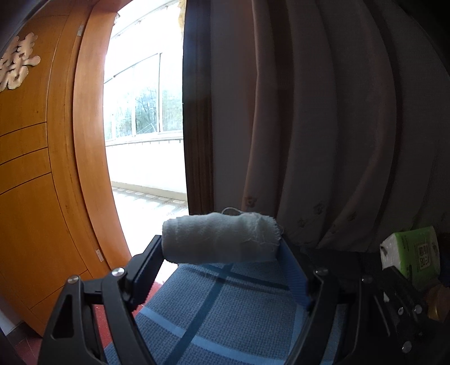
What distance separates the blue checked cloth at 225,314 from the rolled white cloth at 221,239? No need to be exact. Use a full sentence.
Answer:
The straight-line distance between the blue checked cloth at 225,314 and the rolled white cloth at 221,239 is 12cm.
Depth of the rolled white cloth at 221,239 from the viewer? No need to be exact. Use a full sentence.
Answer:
Seen from the camera, the rolled white cloth at 221,239 lies at a depth of 10cm.
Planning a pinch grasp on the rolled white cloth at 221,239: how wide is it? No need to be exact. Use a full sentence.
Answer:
The rolled white cloth at 221,239 has a width of 3cm.
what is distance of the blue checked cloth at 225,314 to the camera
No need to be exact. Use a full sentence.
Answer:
The distance from the camera to the blue checked cloth at 225,314 is 16cm.
